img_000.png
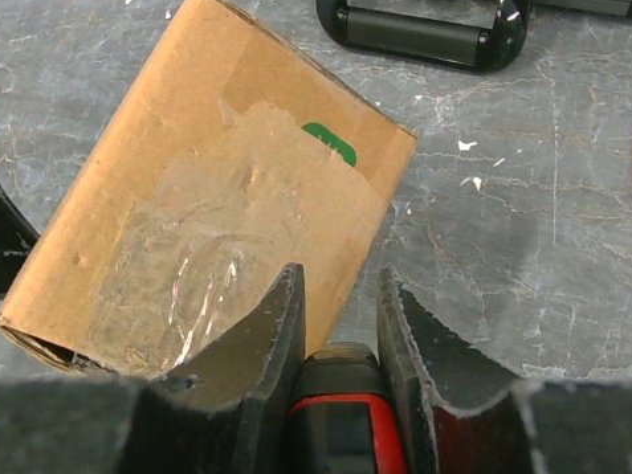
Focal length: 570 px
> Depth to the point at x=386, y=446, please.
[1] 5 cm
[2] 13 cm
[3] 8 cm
3
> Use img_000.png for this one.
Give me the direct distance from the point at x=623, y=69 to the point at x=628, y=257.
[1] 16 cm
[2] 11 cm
2
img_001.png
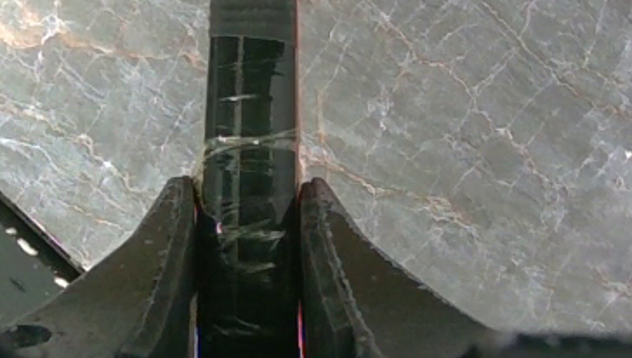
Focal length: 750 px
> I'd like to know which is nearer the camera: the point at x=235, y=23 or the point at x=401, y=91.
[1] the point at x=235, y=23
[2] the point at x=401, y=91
1
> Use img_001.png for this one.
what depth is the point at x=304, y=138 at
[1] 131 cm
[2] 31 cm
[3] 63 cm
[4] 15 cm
2
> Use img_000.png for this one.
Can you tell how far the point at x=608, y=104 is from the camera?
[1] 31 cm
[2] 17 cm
1
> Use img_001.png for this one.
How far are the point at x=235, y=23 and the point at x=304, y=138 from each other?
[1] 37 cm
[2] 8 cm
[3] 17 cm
3
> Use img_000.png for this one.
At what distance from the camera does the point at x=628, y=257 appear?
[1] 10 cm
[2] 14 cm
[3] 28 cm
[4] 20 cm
3
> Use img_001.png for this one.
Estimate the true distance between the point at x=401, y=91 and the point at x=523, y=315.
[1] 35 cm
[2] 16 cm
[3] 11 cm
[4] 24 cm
3
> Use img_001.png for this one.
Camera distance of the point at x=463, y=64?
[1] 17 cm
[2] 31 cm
2
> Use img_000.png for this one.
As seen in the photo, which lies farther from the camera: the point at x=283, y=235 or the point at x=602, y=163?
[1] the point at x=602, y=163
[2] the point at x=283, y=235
1
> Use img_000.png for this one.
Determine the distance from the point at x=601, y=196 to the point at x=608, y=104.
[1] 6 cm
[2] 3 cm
1
